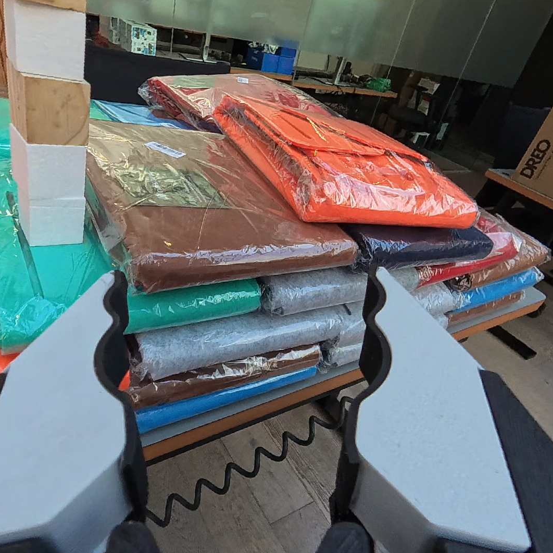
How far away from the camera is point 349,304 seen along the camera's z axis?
59.9 centimetres

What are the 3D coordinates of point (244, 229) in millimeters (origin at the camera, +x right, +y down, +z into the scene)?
(-35, -46, 438)

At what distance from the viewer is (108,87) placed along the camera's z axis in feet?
3.89

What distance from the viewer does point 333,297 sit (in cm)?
51.5

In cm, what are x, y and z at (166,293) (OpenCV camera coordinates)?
(-10.9, 1.9, 40.1)

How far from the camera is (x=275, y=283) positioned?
0.47 m

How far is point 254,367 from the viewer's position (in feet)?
1.64

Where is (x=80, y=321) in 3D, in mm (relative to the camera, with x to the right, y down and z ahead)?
(-49, 12, 101)

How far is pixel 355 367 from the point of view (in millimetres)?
647

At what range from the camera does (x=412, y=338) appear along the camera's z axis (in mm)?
100

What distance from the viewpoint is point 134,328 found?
380mm

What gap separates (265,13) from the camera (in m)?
2.87
